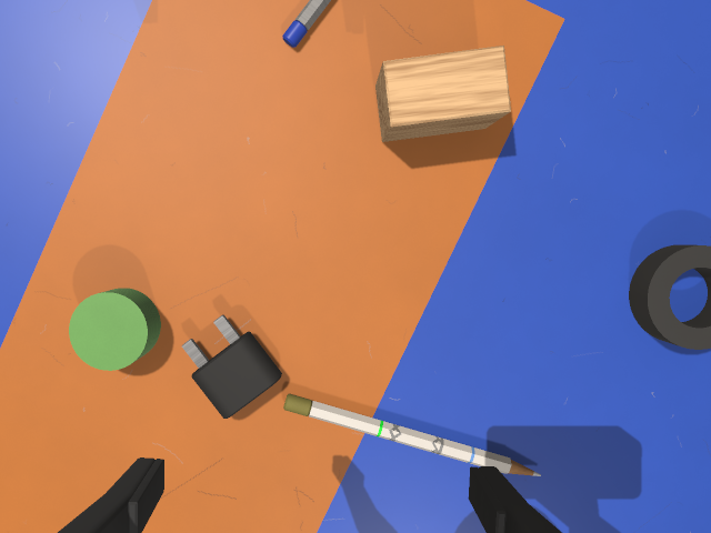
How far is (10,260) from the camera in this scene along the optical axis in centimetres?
31.7

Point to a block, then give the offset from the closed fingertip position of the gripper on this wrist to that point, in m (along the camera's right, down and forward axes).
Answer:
(442, 93), offset (0.051, -0.140, 0.113)

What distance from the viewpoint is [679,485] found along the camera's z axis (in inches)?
13.45

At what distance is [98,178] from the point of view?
0.316m

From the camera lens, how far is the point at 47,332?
0.320m

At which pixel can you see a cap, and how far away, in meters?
[114,328], 0.297 meters

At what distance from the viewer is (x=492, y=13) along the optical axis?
0.321 meters

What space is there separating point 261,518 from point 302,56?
0.858ft

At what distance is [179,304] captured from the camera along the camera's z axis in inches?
12.69

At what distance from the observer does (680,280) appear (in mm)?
335

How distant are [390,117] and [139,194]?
0.481 ft

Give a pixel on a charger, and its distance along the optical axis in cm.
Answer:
(232, 370), 30.7 cm

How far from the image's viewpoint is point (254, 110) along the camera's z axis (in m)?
0.318

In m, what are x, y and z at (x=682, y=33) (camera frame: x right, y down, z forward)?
(0.177, -0.126, 0.327)

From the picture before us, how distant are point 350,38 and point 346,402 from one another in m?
0.202

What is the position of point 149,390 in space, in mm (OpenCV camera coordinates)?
(-117, 71, 324)

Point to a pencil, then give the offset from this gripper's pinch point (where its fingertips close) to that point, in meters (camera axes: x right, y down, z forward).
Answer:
[403, 435], offset (0.037, 0.034, 0.162)

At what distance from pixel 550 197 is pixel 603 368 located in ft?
0.330
